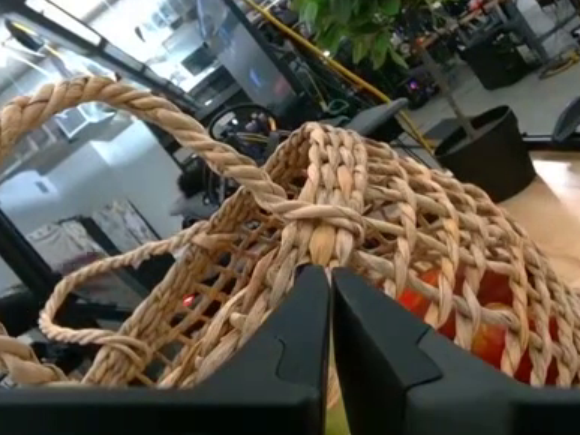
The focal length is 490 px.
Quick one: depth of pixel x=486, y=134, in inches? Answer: 24.8 in
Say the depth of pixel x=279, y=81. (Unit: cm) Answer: 114.5 cm
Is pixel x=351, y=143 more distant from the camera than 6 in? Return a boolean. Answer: true
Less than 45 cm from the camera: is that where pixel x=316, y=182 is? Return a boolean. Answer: true
